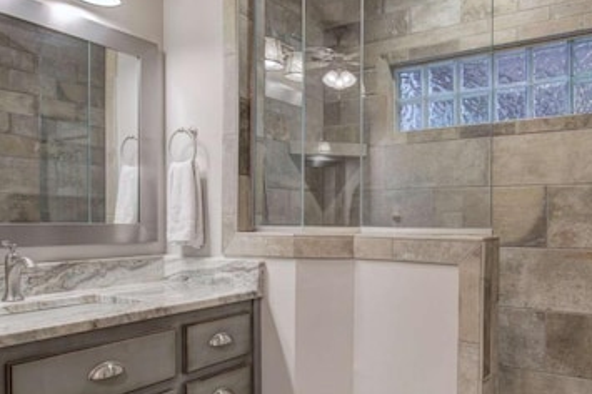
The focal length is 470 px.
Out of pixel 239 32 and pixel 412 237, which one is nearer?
pixel 412 237

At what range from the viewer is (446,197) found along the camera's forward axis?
2.21m

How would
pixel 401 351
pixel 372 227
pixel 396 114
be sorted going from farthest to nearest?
pixel 396 114 → pixel 372 227 → pixel 401 351

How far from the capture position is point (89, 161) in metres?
2.25

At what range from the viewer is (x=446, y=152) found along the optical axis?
7.84 feet

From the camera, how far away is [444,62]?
2479mm

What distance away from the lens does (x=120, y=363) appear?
1.53 m

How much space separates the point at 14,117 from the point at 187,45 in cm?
78

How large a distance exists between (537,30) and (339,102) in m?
1.15

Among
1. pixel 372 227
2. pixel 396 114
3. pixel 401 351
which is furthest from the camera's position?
pixel 396 114

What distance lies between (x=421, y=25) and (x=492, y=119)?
638mm

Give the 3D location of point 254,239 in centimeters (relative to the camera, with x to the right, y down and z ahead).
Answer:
(-15, 18, 201)

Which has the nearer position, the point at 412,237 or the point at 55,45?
the point at 412,237

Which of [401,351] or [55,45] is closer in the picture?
[401,351]

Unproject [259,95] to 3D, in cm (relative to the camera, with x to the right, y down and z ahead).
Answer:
(-15, -46, 232)

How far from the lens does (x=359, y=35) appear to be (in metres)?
2.64

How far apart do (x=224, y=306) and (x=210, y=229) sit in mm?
507

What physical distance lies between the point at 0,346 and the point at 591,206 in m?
2.42

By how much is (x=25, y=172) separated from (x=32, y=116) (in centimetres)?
22

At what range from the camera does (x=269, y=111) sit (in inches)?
93.3

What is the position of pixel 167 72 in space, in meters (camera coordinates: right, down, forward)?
(-0.59, -0.59, 2.49)

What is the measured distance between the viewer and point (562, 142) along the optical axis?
2.31 meters

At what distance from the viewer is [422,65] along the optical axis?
2.56 m
